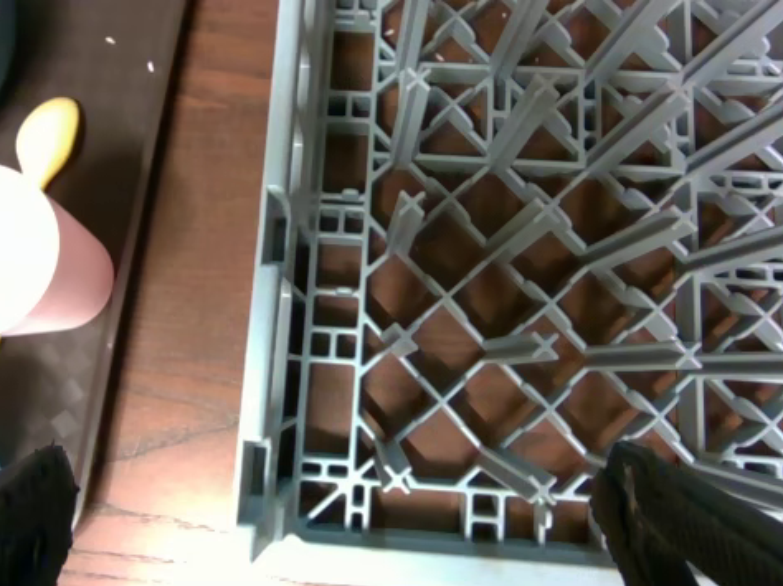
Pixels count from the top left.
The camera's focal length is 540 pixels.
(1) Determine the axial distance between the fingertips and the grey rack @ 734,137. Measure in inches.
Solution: Looks like 7.5 in.
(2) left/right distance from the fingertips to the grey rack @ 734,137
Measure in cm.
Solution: Estimate: 19.3 cm right.
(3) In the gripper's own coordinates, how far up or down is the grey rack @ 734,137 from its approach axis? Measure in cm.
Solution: It's 3.4 cm up in the gripper's frame.
